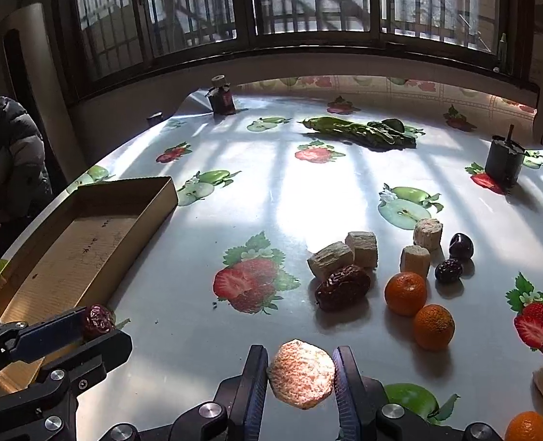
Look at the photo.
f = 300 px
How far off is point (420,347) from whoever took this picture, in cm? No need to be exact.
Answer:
About 18 centimetres.
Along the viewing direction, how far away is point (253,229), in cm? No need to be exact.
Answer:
About 30 centimetres.
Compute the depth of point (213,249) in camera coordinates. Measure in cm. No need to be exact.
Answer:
About 29 centimetres.
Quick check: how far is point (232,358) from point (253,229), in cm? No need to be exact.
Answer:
About 14 centimetres.
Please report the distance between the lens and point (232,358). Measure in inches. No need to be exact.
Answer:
About 8 inches.
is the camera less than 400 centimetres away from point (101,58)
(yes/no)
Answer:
Yes.
